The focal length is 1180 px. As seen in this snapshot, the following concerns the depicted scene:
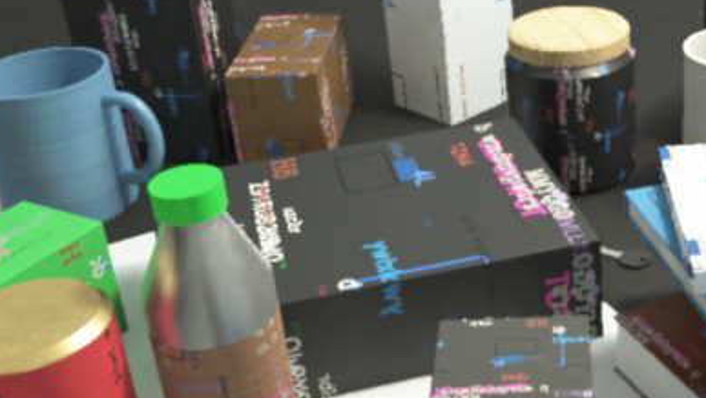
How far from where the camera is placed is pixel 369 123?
94.2 cm

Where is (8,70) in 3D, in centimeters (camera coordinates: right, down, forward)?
(-23.8, -9.0, 86.7)

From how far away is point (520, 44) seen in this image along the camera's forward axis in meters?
0.762

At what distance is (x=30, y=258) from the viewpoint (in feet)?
2.151

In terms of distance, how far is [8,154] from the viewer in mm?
817

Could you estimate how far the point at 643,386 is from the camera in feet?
1.946

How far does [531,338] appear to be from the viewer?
0.536 metres

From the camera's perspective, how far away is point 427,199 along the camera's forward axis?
678 mm

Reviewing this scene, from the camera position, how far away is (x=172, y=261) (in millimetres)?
508

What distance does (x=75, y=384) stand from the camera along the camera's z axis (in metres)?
0.493
